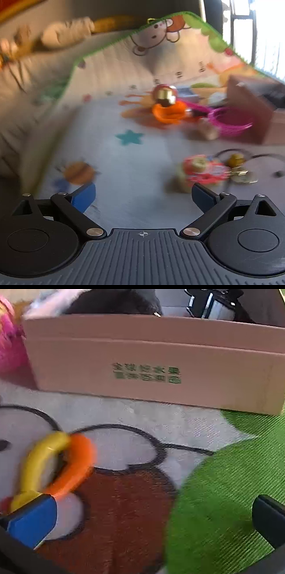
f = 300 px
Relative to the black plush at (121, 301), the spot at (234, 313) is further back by 6 cm.
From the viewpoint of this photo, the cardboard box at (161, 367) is 20 cm away.
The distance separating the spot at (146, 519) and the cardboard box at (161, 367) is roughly 10 cm.
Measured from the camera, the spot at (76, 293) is 27 cm away.
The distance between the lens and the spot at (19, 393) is 25 cm.
